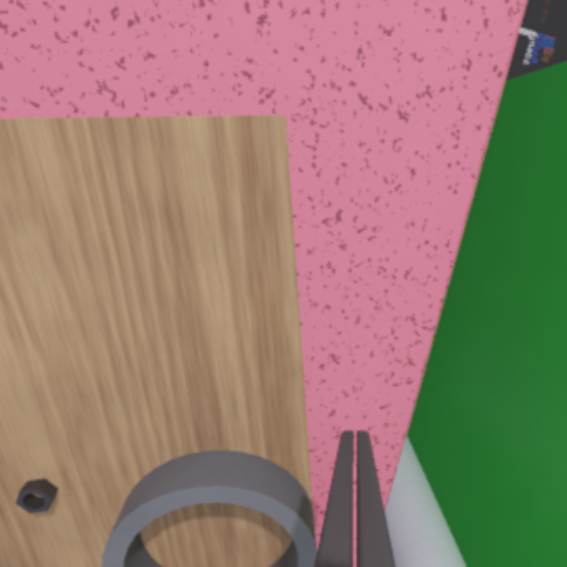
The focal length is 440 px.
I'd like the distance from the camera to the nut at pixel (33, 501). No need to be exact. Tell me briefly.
202 mm, roughly.
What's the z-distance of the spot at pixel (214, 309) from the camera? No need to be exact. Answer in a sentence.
I'd say 182 mm.
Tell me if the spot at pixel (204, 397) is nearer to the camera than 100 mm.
no
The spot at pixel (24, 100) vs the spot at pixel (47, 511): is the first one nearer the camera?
yes
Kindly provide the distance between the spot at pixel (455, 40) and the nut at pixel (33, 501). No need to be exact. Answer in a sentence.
My estimate is 253 mm.
